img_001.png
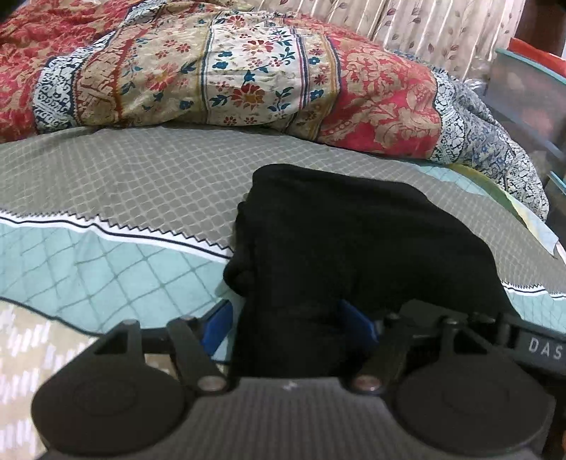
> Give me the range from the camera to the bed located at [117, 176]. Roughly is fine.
221 millimeters
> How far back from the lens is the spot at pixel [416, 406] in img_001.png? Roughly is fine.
48 millimeters
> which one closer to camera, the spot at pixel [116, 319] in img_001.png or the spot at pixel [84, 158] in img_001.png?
the spot at pixel [116, 319] in img_001.png
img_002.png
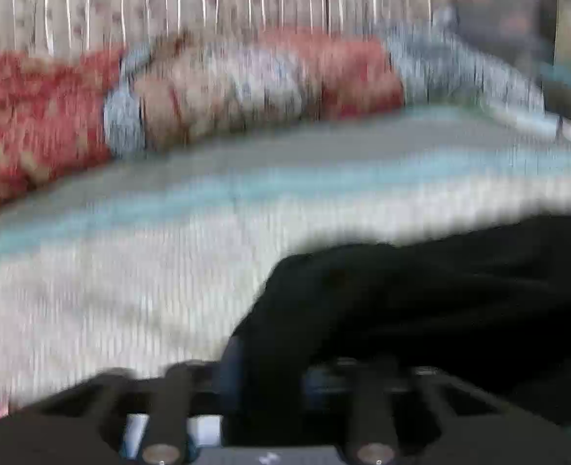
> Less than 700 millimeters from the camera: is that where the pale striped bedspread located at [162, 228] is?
yes
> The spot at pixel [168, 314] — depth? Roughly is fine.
284 millimeters
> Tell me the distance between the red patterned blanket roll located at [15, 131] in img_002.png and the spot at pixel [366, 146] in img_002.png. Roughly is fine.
702 millimeters
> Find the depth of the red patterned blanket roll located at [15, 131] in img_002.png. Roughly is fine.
588 millimeters
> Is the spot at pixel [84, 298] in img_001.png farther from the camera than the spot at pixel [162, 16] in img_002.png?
no
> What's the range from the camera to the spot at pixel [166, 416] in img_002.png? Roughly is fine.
68 millimeters
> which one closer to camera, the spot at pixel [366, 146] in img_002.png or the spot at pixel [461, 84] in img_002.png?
the spot at pixel [366, 146] in img_002.png
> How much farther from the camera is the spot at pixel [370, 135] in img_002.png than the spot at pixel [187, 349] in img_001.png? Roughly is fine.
583 millimeters
